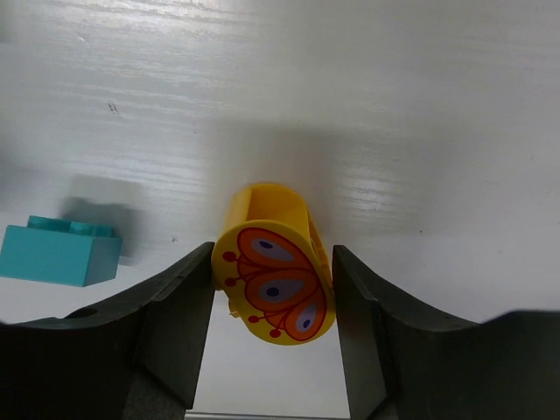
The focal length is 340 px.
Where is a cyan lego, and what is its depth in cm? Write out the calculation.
Location: (59, 254)
Edge pixels: (56, 284), (64, 219)
Span in pixels = sqrt((64 - 56)**2 + (284 - 219)**2) = 65 px
True span ~ 2.6 cm
Distance from the camera = focal length * true span / span in pixels = 340 * 2.6 / 65 = 13.6 cm
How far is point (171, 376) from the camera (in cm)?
9.2
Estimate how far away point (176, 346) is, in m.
0.095
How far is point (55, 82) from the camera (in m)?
0.126
